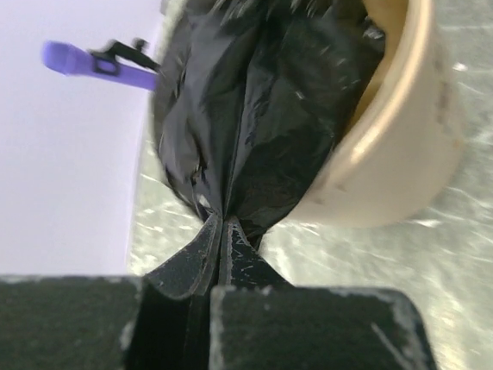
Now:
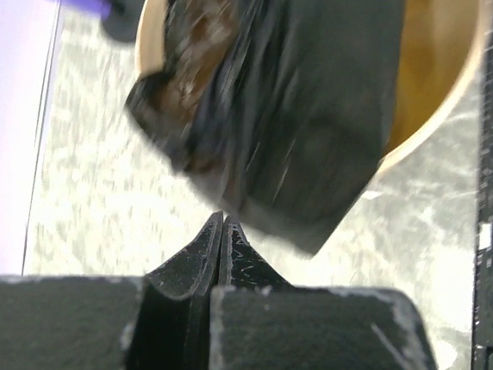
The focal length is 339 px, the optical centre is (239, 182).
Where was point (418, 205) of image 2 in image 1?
[491, 230]
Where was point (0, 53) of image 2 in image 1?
[104, 136]
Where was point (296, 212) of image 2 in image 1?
hidden
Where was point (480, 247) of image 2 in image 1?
out of view
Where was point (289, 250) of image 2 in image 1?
hidden
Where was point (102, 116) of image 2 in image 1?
hidden
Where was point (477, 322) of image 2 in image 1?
out of view
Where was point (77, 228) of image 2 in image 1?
hidden
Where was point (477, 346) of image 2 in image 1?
out of view
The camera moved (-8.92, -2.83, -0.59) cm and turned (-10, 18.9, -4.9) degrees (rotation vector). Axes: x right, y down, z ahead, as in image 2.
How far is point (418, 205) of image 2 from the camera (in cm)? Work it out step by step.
Match in image 1: (491, 230)
Lens distortion: small
Without the rotation = (491, 230) rotated by (10, -18.9, 4.9) degrees = (344, 181)
Shift in x = 344 - 418 = -74 px
Pixels from centre = 344 - 239 = 105 px
Depth = (focal length · move right - pixels from centre · move ahead) / shift = (339 · (-8.92) - 105 · (-0.59)) / (-74) = (-3023.88 - (-61.95)) / (-74) = -2961.93 / (-74) = 40.0 cm
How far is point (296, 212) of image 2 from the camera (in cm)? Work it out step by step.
Match in image 1: hidden, so can't triangulate
Depth by eye ≈ 17.2 cm
